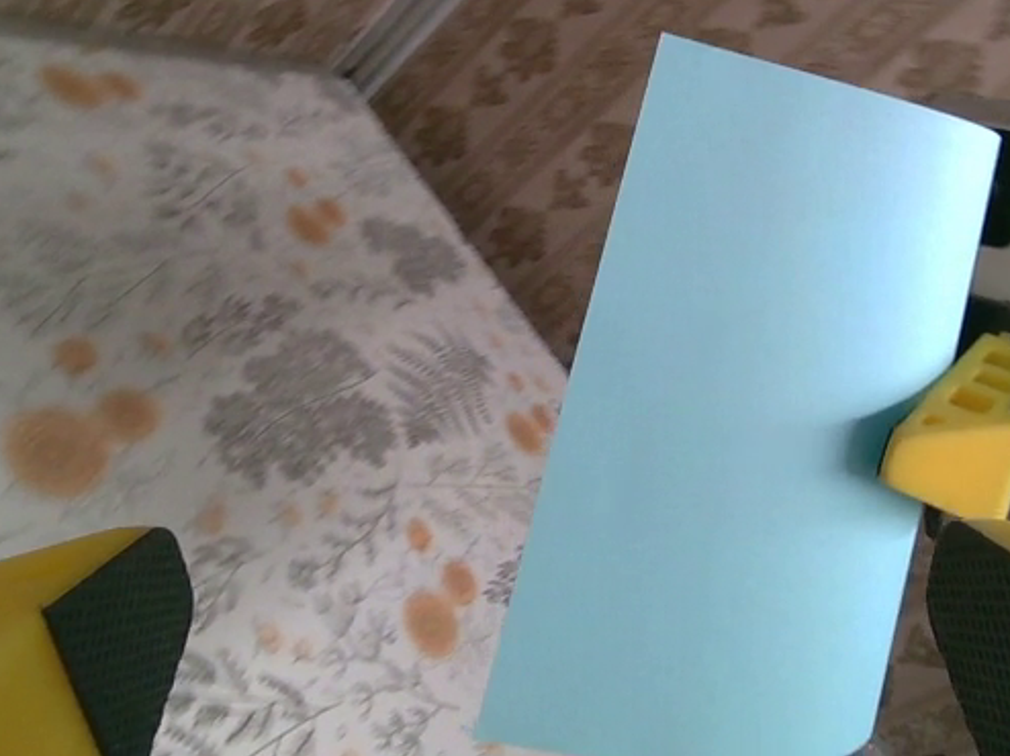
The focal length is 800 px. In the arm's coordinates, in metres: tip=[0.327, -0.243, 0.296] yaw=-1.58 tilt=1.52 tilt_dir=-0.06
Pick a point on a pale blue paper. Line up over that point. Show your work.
Pale blue paper: at (704, 605)
Going straight down, the gripper lands: below the picture
Gap right in the picture ≈ 0.107 m
Gap up in the picture ≈ 0.078 m
Picture right, in the arm's axes = (cos(yaw), sin(yaw)) = (cos(-1.58), sin(-1.58)) = (-0.009, -1.000)
Picture up, in the arm's axes = (-sin(yaw), cos(yaw)) = (1.000, -0.009)
Move = gap right × picture right + gap up × picture up = 0.107 × (-0.009, -1.000) + 0.078 × (1.000, -0.009) = (0.077, -0.108) m
Target = tip + move = (0.327, -0.243) + (0.077, -0.108) = (0.404, -0.351) m
Length of the move = √(0.077² + (-0.108)²) = 0.133 m
Lined up to begin with (within 0.02 m)? 0.133 ≥ 0.02, so no
